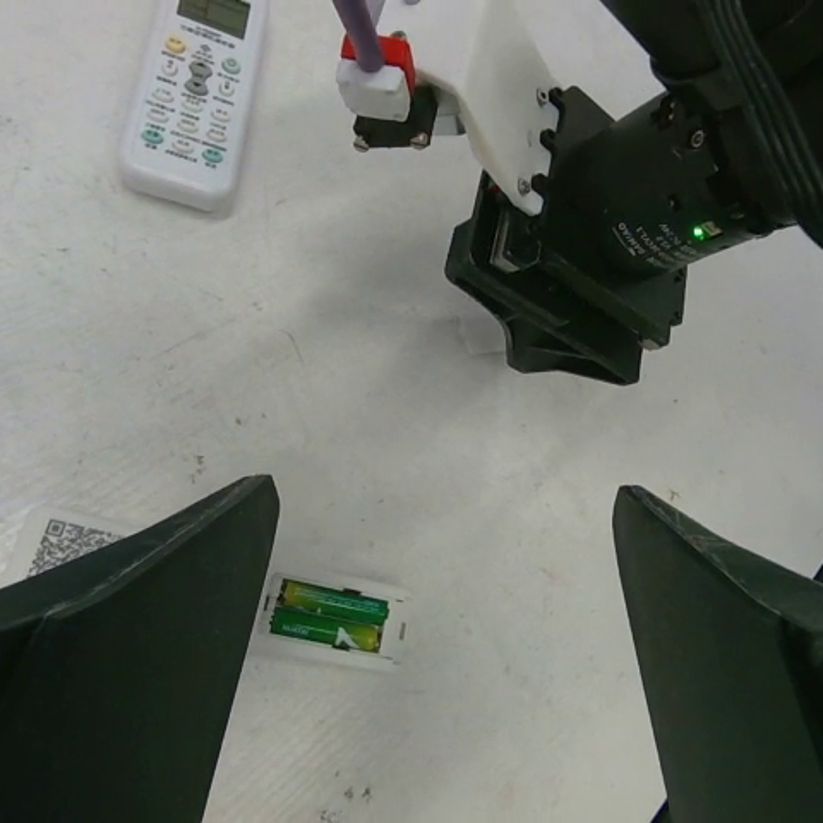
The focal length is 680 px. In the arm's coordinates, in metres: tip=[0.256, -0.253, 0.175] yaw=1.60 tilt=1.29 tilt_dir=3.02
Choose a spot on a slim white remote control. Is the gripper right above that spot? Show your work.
Slim white remote control: pixel (196, 93)
Spot straight below the gripper: (291, 576)
Gap right in the image ≈ -0.070 m
Gap up in the image ≈ 0.210 m
Image right, in the arm's axes = (cos(yaw), sin(yaw)) = (cos(1.60), sin(1.60)) = (-0.029, 1.000)
Image up, in the arm's axes = (-sin(yaw), cos(yaw)) = (-1.000, -0.029)
Move = gap right · image right + gap up · image up = -0.070 · (-0.029, 1.000) + 0.210 · (-1.000, -0.029) = (-0.208, -0.076) m
New position = tip + move = (0.256, -0.253) + (-0.208, -0.076) = (0.048, -0.329) m
Distance to move = √((-0.208)² + (-0.076)²) = 0.221 m
Lined up (within 0.02 m)? 0.221 ≥ 0.02, so no
